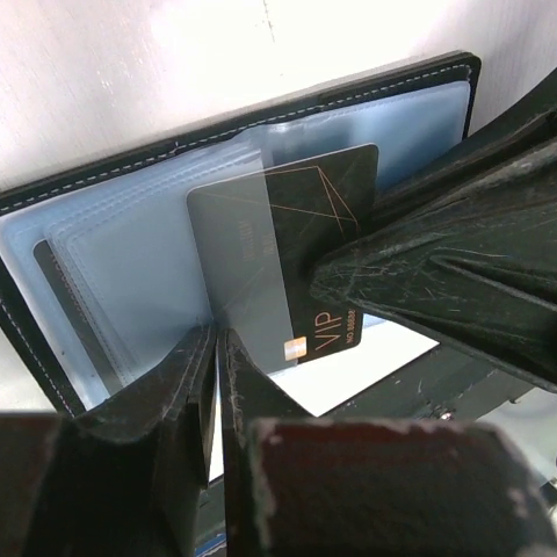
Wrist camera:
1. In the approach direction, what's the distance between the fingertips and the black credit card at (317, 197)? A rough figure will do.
1 in
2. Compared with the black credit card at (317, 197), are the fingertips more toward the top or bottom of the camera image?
Bottom
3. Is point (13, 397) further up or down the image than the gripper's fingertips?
Down
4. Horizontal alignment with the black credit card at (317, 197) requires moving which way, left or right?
Right
